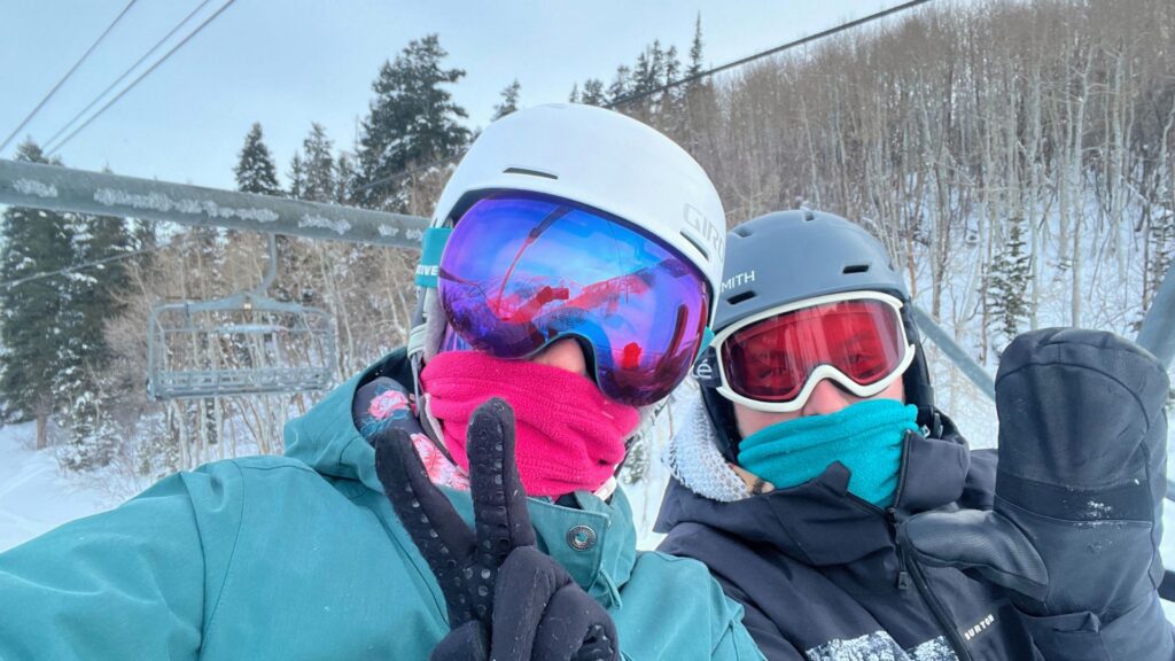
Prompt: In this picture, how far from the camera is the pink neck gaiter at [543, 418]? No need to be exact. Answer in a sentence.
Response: That's 54 centimetres.

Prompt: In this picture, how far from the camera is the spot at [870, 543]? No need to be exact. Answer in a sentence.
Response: That's 70 centimetres.

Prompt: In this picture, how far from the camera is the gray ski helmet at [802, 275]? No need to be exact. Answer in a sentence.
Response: That's 83 centimetres.

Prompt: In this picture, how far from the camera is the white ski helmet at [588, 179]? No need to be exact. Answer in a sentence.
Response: That's 65 centimetres.

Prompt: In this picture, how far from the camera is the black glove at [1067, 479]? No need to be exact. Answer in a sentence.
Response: That's 64 centimetres.

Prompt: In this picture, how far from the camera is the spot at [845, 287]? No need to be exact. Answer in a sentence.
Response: That's 83 centimetres.

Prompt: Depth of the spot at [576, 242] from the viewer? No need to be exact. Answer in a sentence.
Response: The depth is 62 centimetres.

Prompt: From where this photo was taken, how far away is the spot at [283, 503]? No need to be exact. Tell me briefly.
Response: 47 centimetres from the camera.

